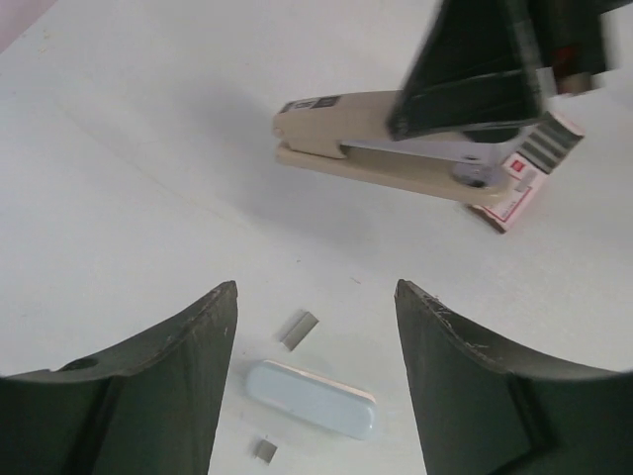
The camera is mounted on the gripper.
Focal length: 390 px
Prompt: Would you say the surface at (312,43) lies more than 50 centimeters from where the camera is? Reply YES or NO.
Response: NO

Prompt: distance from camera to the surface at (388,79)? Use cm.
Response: Somewhere near 38.6 centimeters.

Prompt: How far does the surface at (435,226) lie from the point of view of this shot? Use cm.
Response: It's roughly 35.3 centimeters from the lens.

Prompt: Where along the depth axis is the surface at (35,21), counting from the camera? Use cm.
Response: I'd estimate 42.2 centimeters.

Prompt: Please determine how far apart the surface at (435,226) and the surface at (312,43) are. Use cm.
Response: Estimated: 22.8 centimeters.

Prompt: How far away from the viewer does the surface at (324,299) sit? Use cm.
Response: Maybe 34.4 centimeters.

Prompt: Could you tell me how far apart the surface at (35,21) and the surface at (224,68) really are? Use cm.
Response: 22.4 centimeters

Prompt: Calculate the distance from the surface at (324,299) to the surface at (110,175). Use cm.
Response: My estimate is 24.4 centimeters.

